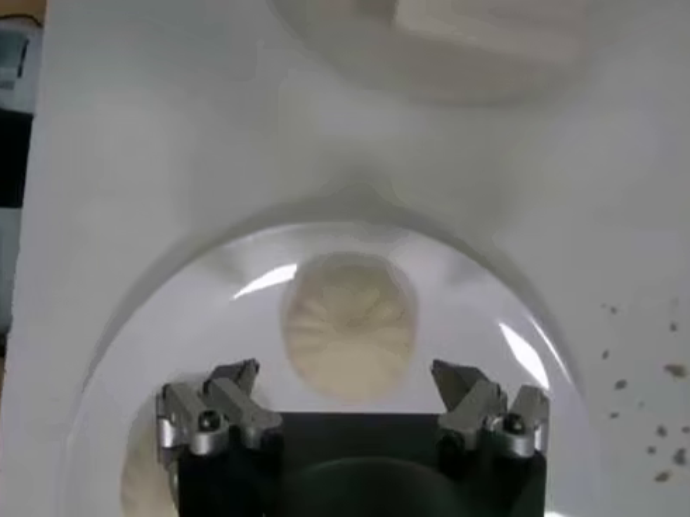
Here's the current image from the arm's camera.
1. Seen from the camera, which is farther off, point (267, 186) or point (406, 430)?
point (267, 186)
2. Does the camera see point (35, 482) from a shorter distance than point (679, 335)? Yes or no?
yes
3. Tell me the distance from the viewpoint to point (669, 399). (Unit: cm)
32.4 cm
